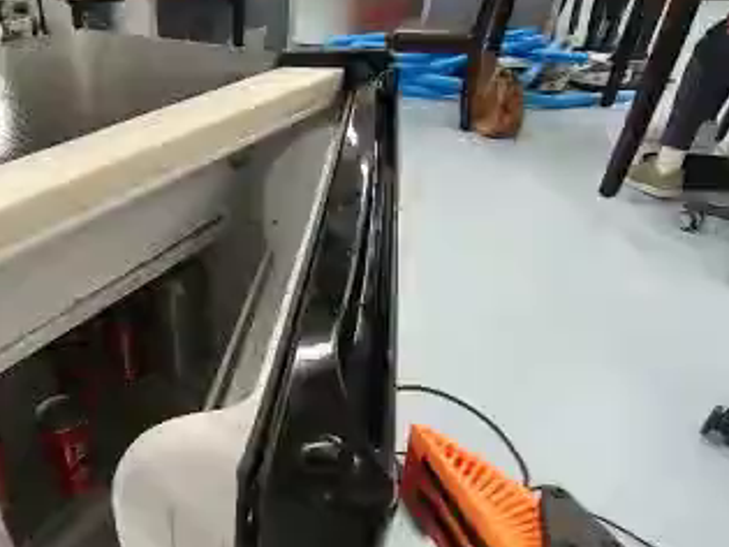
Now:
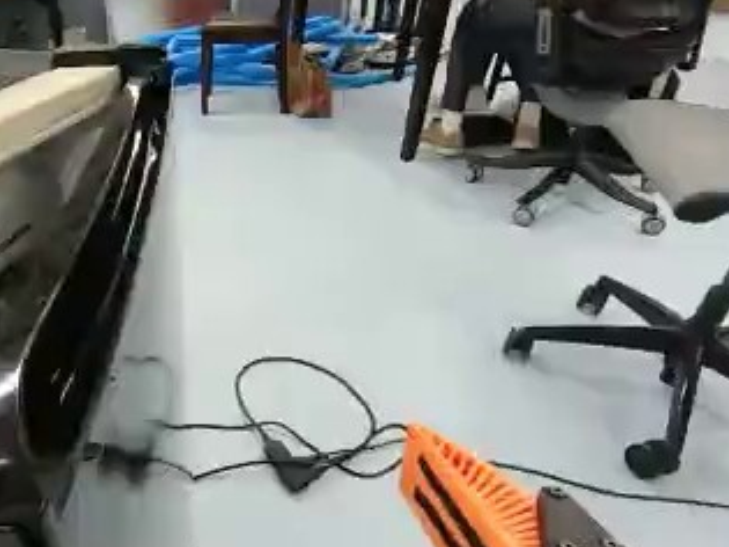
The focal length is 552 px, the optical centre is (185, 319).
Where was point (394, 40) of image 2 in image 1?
[608, 61]
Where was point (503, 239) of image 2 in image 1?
[720, 303]
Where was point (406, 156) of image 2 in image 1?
[606, 192]
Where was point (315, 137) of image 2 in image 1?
[500, 160]
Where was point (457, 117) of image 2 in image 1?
[678, 155]
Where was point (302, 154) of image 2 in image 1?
[482, 177]
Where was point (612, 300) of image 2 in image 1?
out of view
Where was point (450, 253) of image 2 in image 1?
[646, 308]
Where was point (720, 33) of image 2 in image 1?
out of view
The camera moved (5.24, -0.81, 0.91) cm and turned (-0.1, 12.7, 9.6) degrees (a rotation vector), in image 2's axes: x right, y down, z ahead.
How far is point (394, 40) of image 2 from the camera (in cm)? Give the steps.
In image 1: (608, 61)
Lens distortion: small
Without the rotation = (608, 61) rotated by (0.1, -12.7, -9.6) degrees = (400, 41)
Shift in x = 400 - 394 = 6 px, too small to triangulate
Depth ≈ 352.9 cm
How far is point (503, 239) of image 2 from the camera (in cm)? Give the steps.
In image 1: (720, 303)
Lens distortion: too large to triangulate
Depth ≈ 182.2 cm
